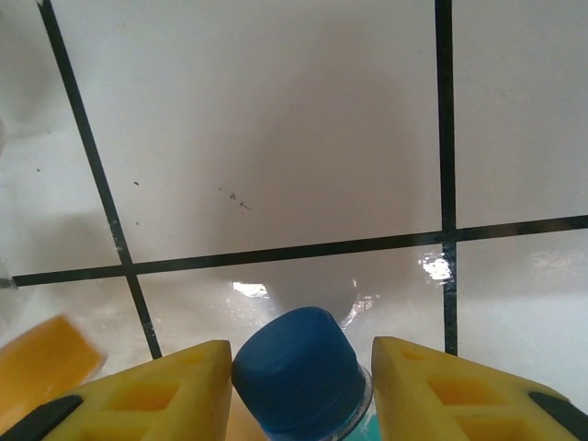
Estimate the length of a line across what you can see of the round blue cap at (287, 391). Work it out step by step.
True span ≈ 3.0 cm
Opposite edges: (252, 414), (354, 350)
Span in the image = √((354 - 252)² + (414 - 350)²) = 120 px
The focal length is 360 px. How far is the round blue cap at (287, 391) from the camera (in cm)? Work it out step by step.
Distance from the camera = focal length · true span / span in the image = 360 · 3.0 / 120 = 9.0 cm
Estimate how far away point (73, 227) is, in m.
0.11
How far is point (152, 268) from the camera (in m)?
0.12
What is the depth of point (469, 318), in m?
0.11
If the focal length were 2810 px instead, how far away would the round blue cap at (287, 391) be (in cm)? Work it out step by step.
Distance from the camera = focal length · true span / span in the image = 2810 · 3.0 / 120 = 70.2 cm
